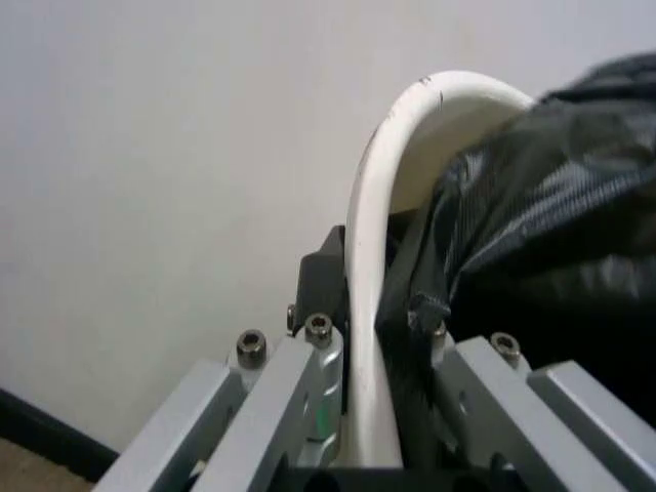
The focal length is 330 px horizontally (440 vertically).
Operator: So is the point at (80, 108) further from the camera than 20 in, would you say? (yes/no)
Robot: no
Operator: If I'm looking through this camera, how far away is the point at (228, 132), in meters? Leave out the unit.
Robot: 0.38
